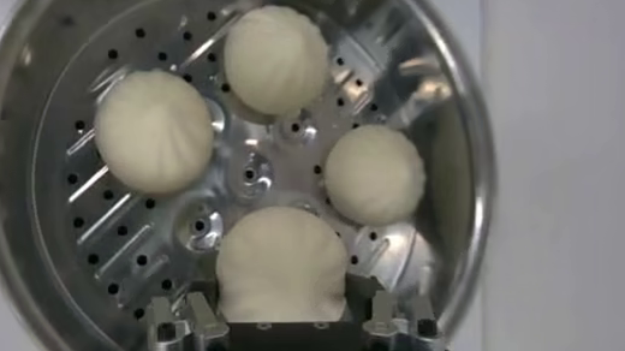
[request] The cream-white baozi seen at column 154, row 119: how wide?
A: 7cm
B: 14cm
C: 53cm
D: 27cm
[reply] A
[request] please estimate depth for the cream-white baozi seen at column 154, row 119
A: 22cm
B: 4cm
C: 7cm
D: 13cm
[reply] A
